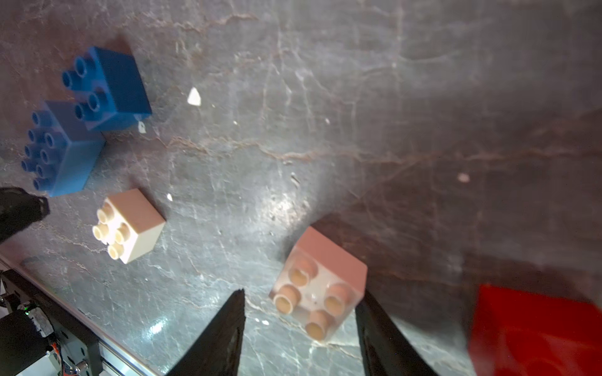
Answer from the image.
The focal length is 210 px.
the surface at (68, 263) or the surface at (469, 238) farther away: surface at (68, 263)
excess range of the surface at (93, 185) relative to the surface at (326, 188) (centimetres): 7
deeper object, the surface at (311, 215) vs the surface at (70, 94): surface at (70, 94)
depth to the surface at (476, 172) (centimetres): 7
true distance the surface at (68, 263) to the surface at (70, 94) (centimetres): 17
